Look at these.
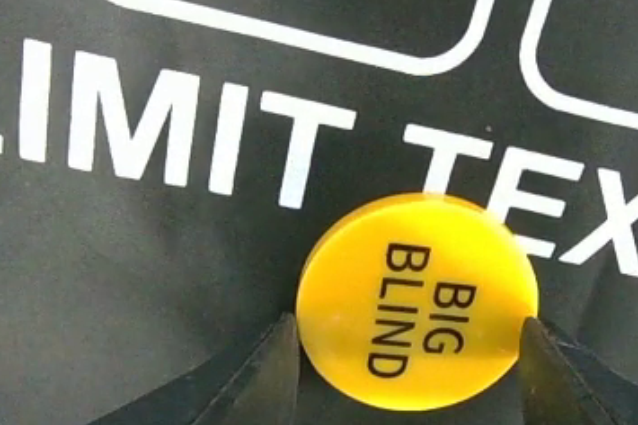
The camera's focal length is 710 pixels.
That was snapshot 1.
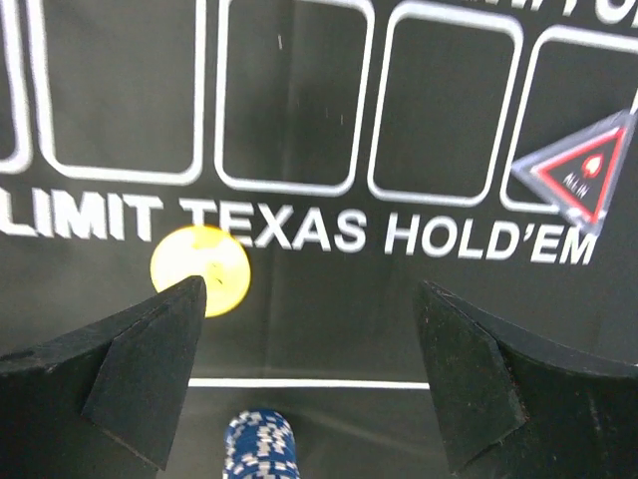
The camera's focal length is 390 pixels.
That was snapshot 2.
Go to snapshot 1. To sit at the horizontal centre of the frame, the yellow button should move left.
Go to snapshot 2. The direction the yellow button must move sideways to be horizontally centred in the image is right.
